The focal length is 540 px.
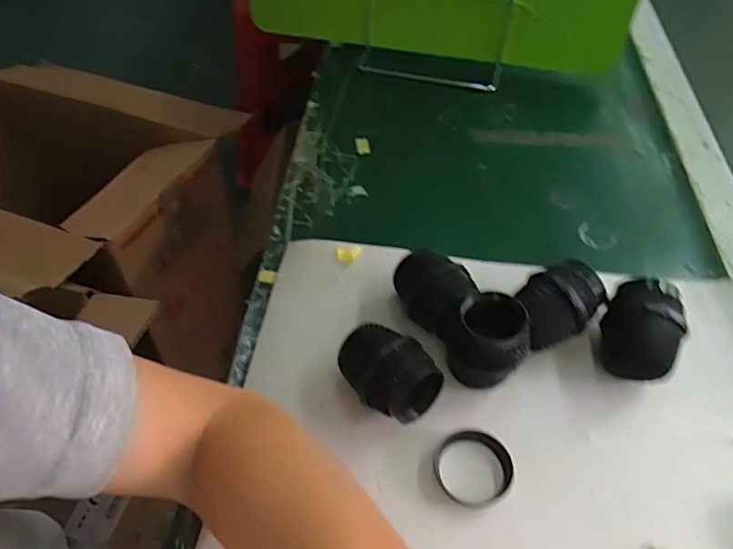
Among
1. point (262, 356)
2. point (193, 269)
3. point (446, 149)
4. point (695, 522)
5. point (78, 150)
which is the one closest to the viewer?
point (695, 522)

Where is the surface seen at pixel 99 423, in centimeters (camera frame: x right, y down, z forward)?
(-10.5, 5.9, 20.6)

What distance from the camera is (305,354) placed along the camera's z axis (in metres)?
0.37

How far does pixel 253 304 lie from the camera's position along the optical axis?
0.39 metres

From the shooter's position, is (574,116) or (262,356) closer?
(262,356)

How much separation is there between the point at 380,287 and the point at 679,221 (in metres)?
0.26

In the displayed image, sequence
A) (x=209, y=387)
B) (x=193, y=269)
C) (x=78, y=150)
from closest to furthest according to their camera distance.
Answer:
(x=209, y=387) → (x=193, y=269) → (x=78, y=150)

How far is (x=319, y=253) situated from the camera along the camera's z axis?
0.42 meters

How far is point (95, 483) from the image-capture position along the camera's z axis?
0.21 meters

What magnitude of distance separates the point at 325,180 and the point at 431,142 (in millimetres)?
115

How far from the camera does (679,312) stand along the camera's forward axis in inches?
13.48

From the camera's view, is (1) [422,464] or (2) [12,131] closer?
(1) [422,464]

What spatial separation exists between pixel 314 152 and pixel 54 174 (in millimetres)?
812

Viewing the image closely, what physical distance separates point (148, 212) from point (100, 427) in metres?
0.64

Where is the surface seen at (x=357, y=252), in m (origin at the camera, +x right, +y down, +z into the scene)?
(-0.008, -0.017, 0.416)

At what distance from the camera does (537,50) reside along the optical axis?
584 millimetres

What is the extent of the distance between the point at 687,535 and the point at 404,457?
157 millimetres

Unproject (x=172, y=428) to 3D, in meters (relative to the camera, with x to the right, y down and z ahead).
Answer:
(-0.085, 0.067, 0.231)

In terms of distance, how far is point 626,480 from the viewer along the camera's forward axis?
31.5cm

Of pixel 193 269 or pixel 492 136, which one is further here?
pixel 193 269

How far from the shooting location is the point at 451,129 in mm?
534

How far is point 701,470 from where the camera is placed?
319mm

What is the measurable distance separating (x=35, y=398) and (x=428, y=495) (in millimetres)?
208
